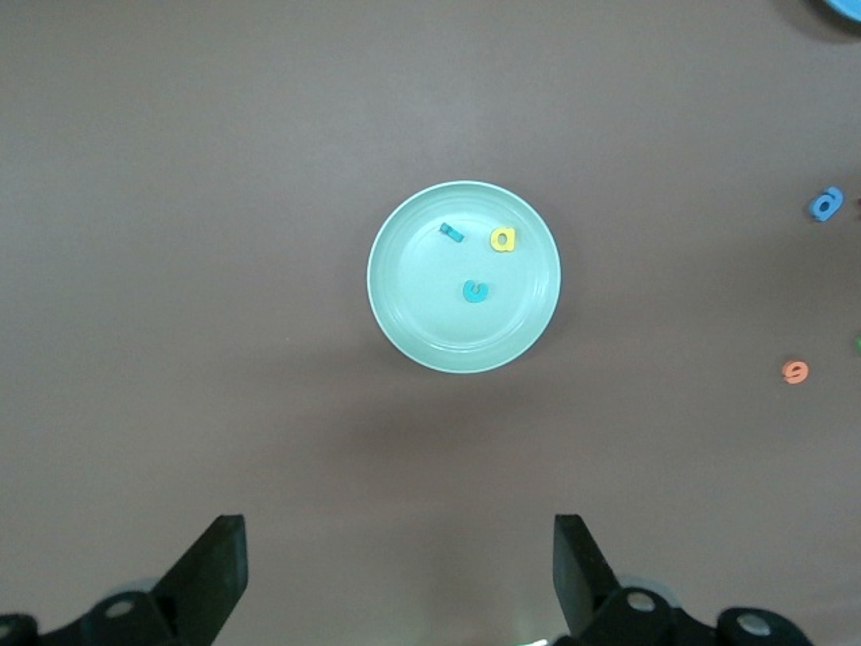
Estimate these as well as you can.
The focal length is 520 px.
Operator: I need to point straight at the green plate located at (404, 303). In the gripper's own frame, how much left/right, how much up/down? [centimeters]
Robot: left by 2.2 cm, up by 5.5 cm
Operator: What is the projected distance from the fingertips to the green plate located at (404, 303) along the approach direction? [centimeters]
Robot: 39.3 cm
